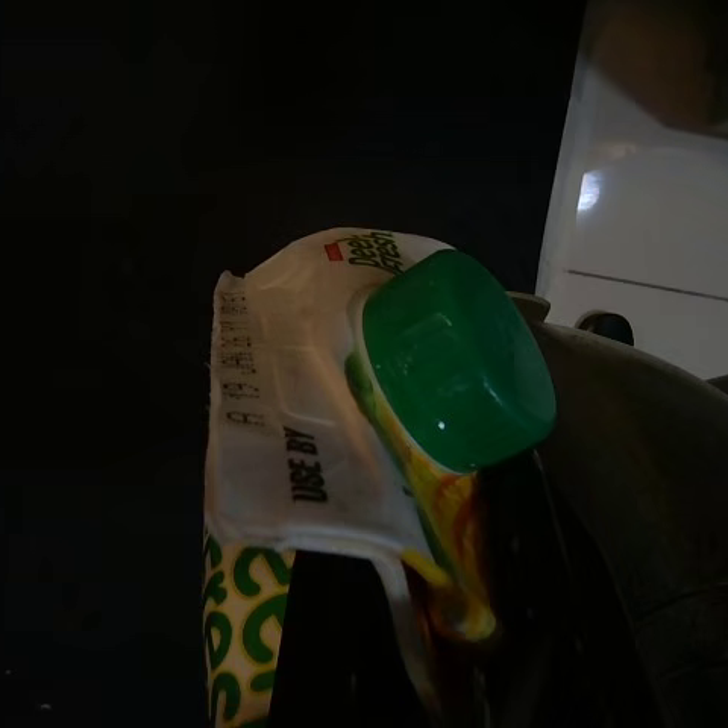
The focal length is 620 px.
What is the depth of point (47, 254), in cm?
42.4
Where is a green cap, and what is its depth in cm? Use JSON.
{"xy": [455, 357], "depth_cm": 6.8}
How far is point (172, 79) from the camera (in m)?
0.427
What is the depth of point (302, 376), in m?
0.077
